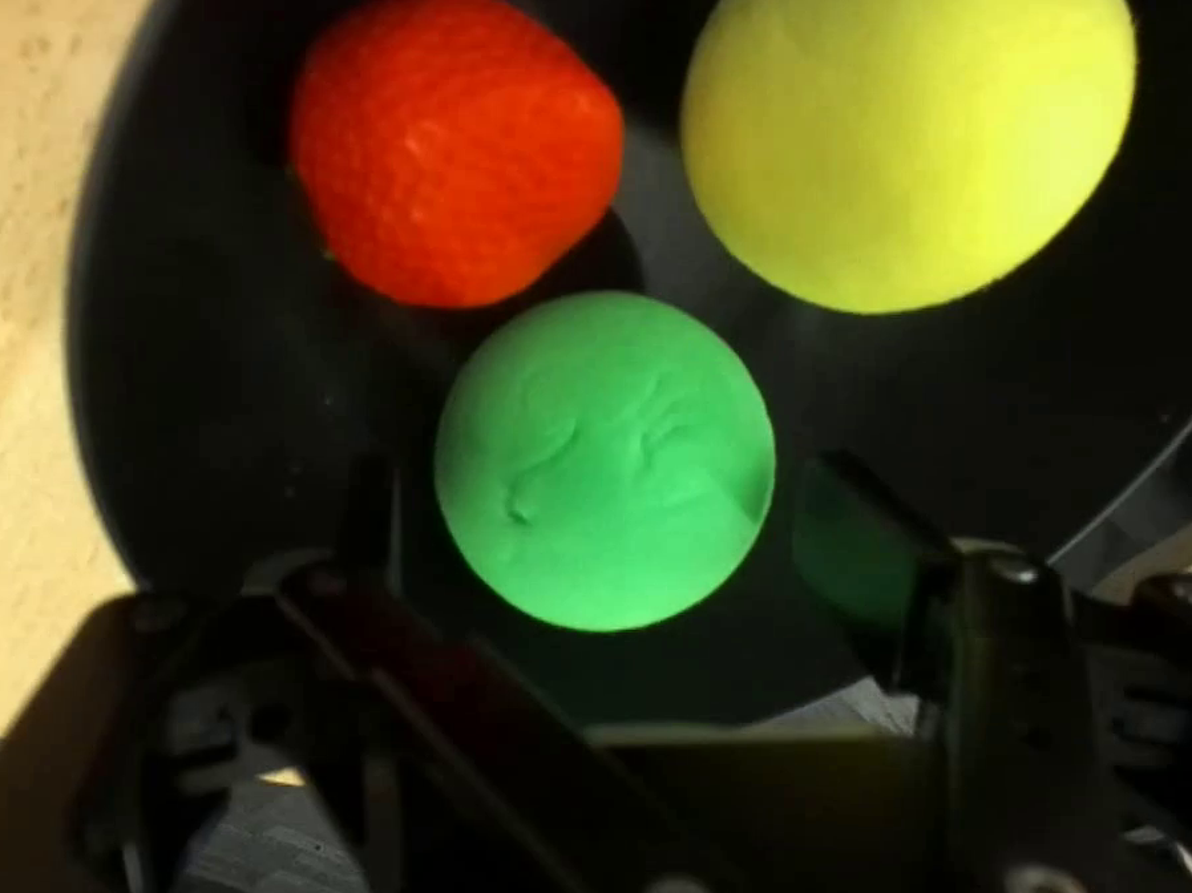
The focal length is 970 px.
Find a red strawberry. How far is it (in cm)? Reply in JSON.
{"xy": [457, 124], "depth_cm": 12.0}
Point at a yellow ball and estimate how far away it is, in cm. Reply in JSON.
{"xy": [900, 124], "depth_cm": 12.2}
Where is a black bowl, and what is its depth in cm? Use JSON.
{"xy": [1013, 400], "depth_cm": 18.4}
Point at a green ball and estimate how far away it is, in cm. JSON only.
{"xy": [605, 436], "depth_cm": 14.9}
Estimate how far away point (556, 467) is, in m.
0.151
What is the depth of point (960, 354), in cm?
18.7
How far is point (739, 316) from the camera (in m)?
0.193
